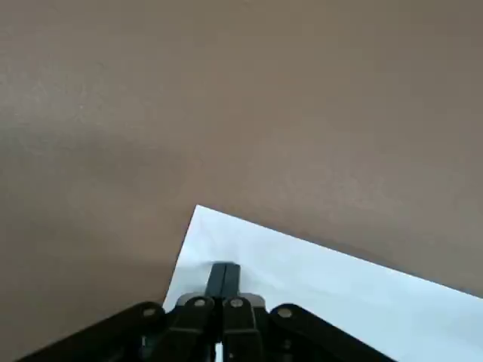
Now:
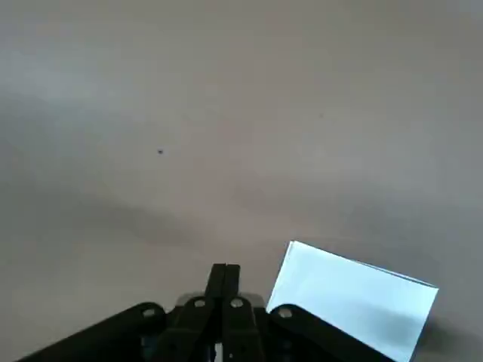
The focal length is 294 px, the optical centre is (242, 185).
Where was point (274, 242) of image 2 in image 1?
[170, 206]
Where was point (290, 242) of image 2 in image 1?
[199, 206]
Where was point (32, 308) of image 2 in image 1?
out of view
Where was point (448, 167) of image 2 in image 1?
[444, 95]
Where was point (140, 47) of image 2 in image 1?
out of view
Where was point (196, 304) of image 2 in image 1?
on the gripper
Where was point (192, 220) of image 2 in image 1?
[22, 162]
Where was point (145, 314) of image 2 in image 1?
on the gripper
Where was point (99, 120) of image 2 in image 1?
out of view
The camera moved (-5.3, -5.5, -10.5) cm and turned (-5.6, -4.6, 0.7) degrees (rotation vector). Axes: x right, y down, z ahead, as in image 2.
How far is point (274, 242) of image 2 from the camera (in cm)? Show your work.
Same point in image 1: (170, 206)
Lens distortion: small
Corrected for the turn = (170, 206) rotated by (5.6, 4.6, -0.7) degrees = (195, 178)
Disparity in x = 195 - 274 = -79 px
Pixels from centre = 195 - 242 = -47 px
Depth = (focal length · move right - pixels from centre · move ahead) / disparity = (294 · (-5.3) - (-47) · (-10.5)) / (-79) = (-1558.2 - 493.5) / (-79) = -2051.7 / (-79) = 26.0 cm
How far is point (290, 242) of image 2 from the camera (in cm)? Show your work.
Same point in image 1: (199, 206)
Lens distortion: small
Corrected for the turn = (199, 206) rotated by (5.6, 4.6, -0.7) degrees = (223, 178)
Disparity in x = 223 - 290 = -67 px
Pixels from centre = 223 - 242 = -19 px
Depth = (focal length · move right - pixels from centre · move ahead) / disparity = (294 · (-5.3) - (-19) · (-10.5)) / (-67) = (-1558.2 - 199.5) / (-67) = -1757.7 / (-67) = 26.2 cm
